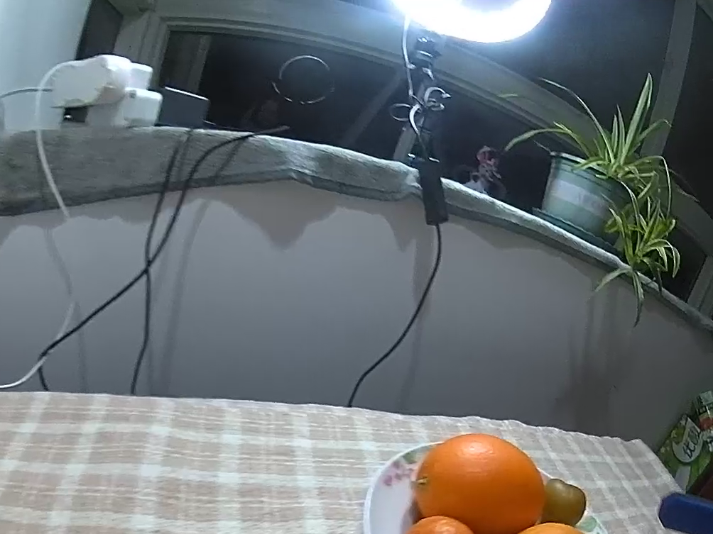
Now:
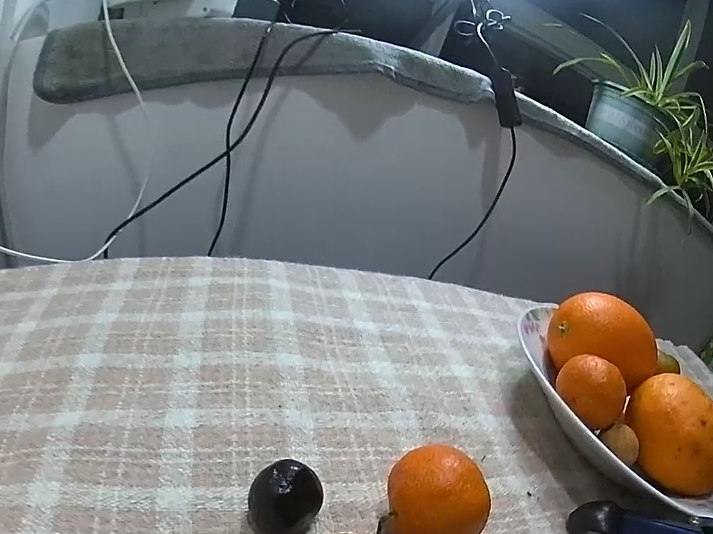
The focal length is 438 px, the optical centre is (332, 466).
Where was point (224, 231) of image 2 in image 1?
[151, 346]
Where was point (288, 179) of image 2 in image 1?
[212, 292]
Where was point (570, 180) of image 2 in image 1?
[512, 272]
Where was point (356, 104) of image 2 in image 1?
[276, 212]
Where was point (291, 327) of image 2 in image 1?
[154, 484]
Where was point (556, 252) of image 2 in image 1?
[499, 348]
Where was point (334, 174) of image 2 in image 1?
[257, 287]
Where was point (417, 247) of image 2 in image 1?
[347, 354]
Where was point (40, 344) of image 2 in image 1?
out of view
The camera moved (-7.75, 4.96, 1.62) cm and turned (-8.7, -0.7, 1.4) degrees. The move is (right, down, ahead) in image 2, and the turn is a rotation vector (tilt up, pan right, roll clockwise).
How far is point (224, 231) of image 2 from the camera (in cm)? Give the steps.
Match in image 1: (151, 346)
Lens distortion: too large to triangulate
Estimated depth ~ 38.9 cm
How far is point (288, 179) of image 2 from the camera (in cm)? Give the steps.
Match in image 1: (212, 292)
Lens distortion: too large to triangulate
Estimated depth ~ 35.8 cm
